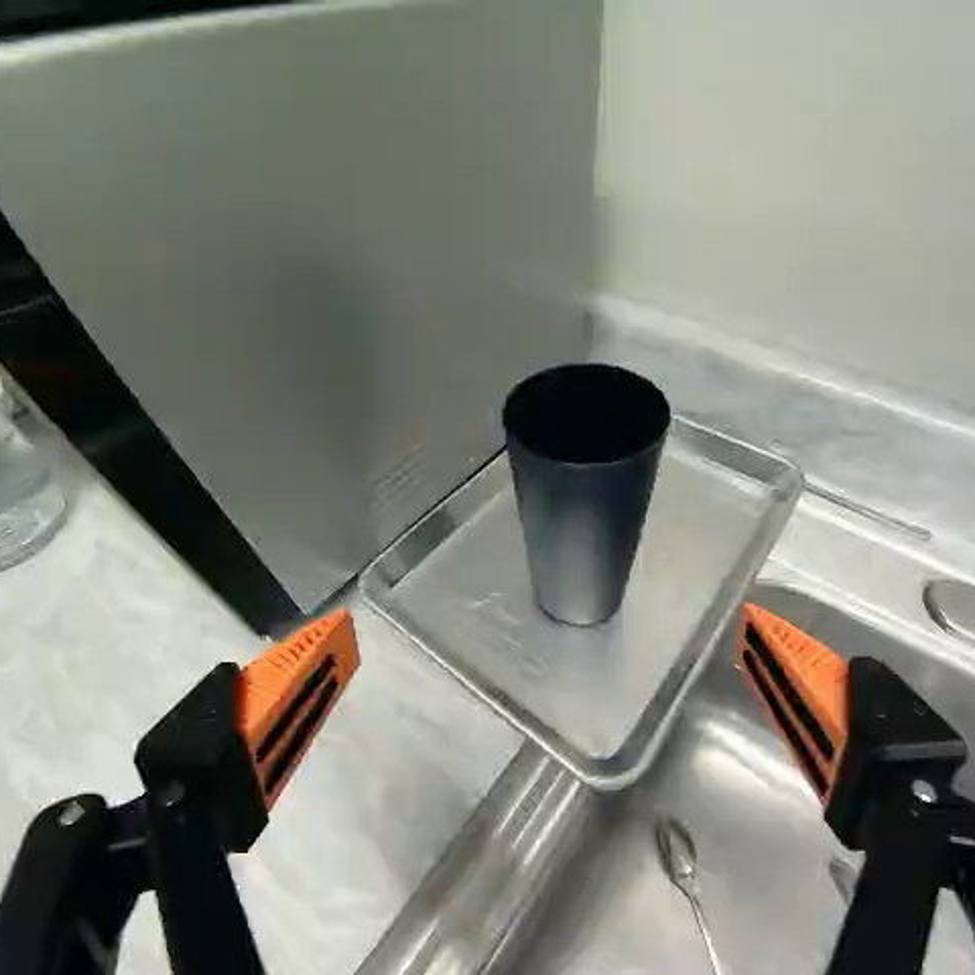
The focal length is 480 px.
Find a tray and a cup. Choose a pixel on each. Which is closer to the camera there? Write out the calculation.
Tray: at (667, 559), depth: about 38.9 cm
Cup: at (586, 510), depth: about 24.8 cm
Compare the depths: 24.8 < 38.9
Closer: cup
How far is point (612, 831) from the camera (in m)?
0.433
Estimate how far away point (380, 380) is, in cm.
28.9
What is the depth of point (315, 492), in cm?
28.6
